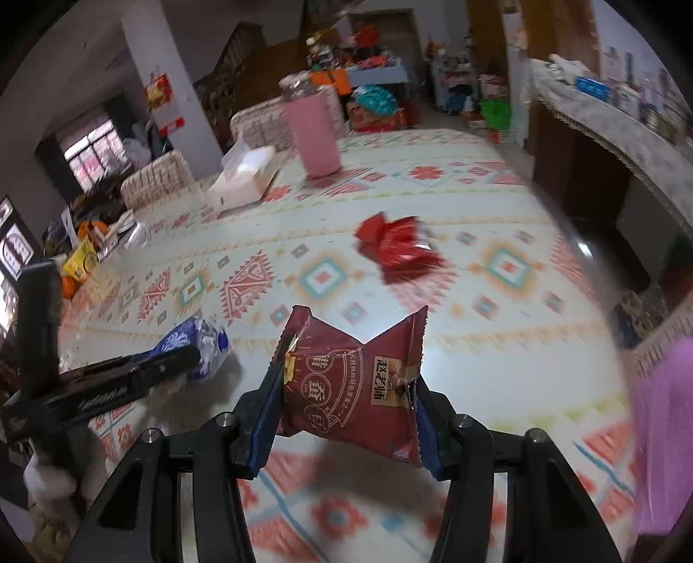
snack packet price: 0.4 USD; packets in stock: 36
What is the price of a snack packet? A snack packet costs 0.4 USD.
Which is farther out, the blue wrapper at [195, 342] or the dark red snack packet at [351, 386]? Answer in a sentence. From the camera's viewpoint, the farther of the blue wrapper at [195, 342] and the dark red snack packet at [351, 386] is the blue wrapper.
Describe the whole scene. A black gripper holds a dark red packet above a long table with a colourful patterned cover. A bright red packet, a pink bottle-like container and a tissue box are on the table, and another black gripper holds a blue and white packet at the left. The room behind is cluttered, with chairs, a window and a counter full of items.
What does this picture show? It shows black robot-style grippers holding small packets over a patterned table in a cluttered room.
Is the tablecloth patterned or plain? Patterned
